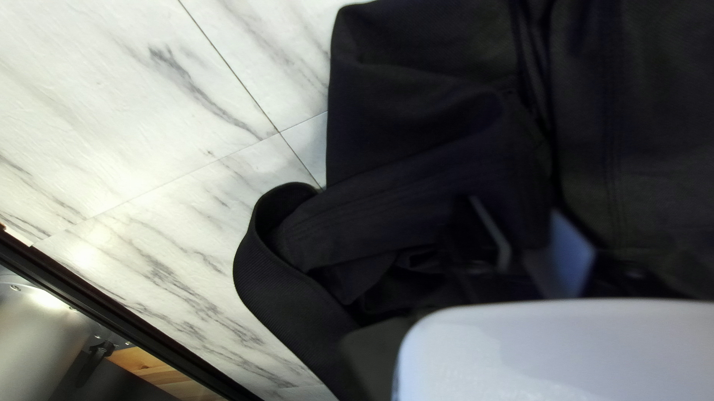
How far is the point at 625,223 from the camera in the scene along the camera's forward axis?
7.43 inches

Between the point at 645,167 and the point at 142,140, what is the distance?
266 millimetres

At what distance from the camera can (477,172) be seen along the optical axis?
0.494ft

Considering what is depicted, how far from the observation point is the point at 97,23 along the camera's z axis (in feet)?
0.63

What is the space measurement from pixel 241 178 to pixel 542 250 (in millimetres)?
179

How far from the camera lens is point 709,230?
0.19 m

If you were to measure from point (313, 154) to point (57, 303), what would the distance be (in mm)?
337

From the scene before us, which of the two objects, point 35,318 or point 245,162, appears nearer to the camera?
point 245,162

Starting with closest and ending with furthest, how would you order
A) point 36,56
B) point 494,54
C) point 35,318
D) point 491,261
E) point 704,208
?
point 491,261 → point 494,54 → point 704,208 → point 36,56 → point 35,318

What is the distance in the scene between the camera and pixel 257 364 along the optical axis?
18.01 inches

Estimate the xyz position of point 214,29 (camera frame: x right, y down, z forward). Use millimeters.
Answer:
(-62, -82, 185)

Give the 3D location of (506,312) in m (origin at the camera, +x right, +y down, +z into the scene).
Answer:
(0.031, 0.021, 0.076)

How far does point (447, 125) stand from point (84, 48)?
0.19 meters

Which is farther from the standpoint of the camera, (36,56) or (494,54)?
(36,56)

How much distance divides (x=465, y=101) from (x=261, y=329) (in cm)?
32.4

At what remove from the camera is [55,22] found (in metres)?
0.19

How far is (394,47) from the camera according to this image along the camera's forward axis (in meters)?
0.17

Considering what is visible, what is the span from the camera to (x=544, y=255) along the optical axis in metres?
0.14

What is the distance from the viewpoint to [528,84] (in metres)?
0.16

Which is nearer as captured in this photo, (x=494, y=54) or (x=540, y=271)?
(x=540, y=271)

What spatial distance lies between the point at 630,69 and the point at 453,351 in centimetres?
14.1

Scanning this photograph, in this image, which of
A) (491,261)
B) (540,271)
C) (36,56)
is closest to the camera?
(491,261)

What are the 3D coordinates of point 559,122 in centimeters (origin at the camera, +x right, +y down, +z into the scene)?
(9.1, -3.4, 16.6)
